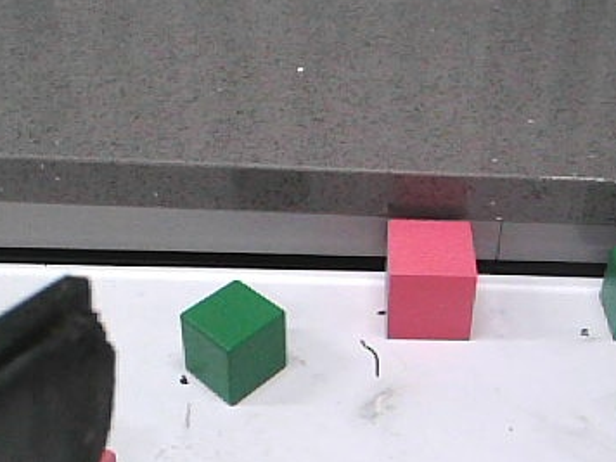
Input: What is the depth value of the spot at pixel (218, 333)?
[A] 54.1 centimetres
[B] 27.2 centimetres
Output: A
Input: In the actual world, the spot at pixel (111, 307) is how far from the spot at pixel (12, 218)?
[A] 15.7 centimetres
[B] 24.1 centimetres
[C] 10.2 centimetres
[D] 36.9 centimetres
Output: C
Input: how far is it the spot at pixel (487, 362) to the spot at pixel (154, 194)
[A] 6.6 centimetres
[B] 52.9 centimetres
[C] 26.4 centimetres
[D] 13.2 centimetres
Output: C
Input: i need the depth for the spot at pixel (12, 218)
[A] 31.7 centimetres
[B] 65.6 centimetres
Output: B
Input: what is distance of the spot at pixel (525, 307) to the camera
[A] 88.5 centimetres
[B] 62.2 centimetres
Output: B
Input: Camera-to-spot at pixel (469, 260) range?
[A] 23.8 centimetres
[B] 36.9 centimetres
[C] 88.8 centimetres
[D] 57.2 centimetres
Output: D
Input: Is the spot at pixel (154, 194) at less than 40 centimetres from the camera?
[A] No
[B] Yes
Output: A
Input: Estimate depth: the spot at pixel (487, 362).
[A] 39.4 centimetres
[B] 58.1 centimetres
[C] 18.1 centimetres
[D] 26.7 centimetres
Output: B
